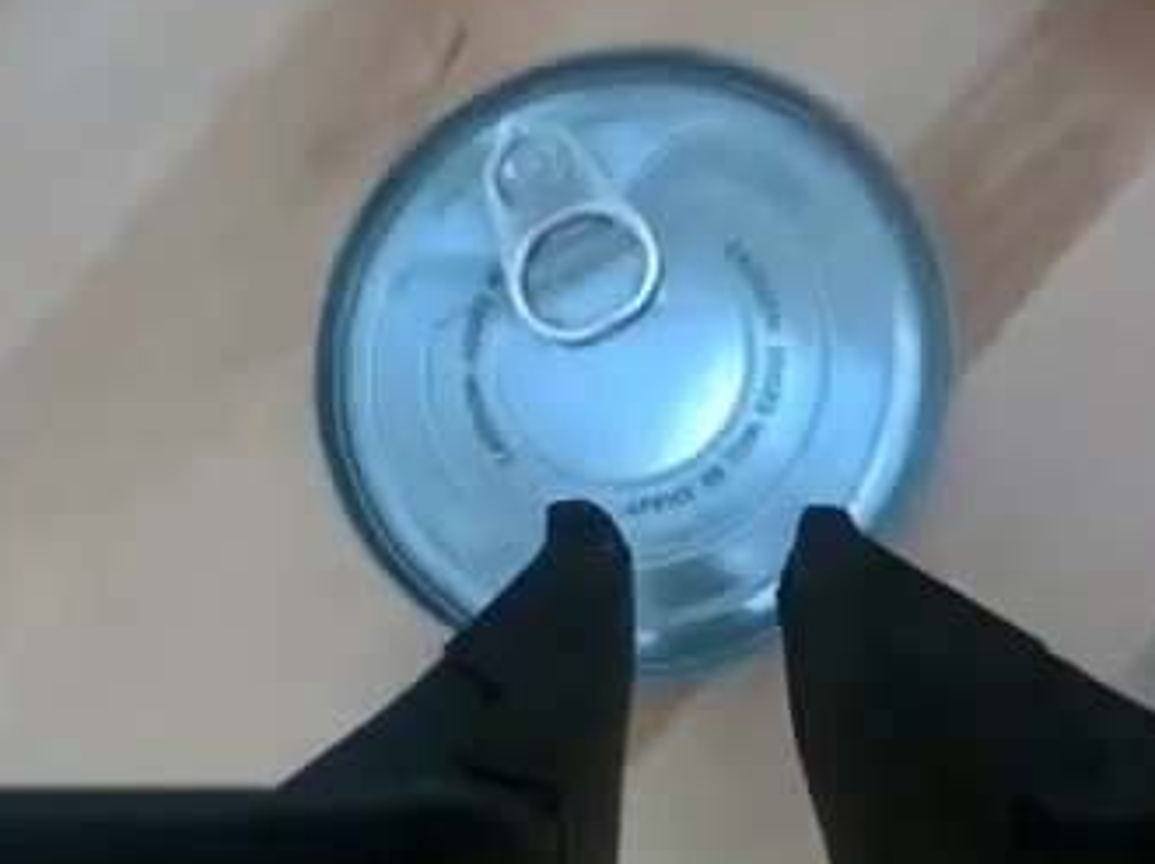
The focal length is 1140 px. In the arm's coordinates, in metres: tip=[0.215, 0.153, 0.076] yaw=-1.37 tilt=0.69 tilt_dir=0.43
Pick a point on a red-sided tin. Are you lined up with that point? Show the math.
Red-sided tin: at (631, 362)
Spot straight below the gripper: (731, 611)
Gap right in the picture ≈ -0.012 m
Gap up in the picture ≈ 0.033 m
Picture right, in the arm's axes = (cos(yaw), sin(yaw)) = (cos(-1.37), sin(-1.37)) = (0.199, -0.980)
Picture up, in the arm's axes = (-sin(yaw), cos(yaw)) = (0.980, 0.199)
Move = gap right × picture right + gap up × picture up = -0.012 × (0.199, -0.980) + 0.033 × (0.980, 0.199) = (0.030, 0.018) m
New position = tip + move = (0.215, 0.153) + (0.030, 0.018) = (0.245, 0.171) m
Length of the move = √(0.030² + 0.018²) = 0.035 m
Lined up (within 0.02 m)? 0.035 ≥ 0.02, so no
